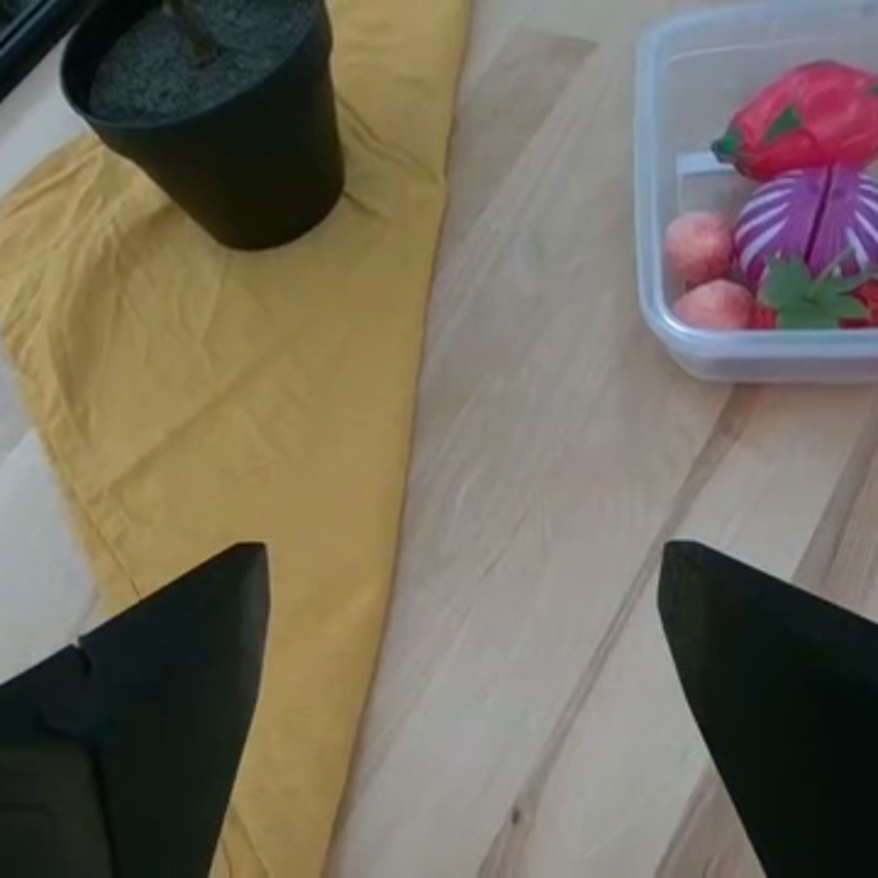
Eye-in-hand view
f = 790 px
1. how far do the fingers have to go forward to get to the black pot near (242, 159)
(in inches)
10.2
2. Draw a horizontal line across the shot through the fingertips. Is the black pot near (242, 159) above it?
yes
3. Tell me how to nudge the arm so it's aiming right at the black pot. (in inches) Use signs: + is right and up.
(-3.0, 2.2)
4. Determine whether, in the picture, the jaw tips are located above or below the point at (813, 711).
above
